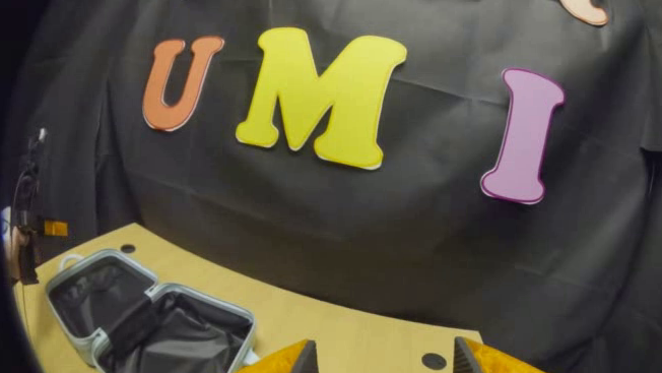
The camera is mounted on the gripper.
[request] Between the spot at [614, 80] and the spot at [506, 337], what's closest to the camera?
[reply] The spot at [614, 80].
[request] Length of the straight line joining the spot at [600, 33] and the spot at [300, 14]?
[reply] About 754 mm.
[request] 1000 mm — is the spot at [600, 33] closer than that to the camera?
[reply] Yep.
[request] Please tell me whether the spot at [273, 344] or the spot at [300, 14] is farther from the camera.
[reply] The spot at [300, 14].
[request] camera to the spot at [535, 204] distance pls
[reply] About 659 mm.
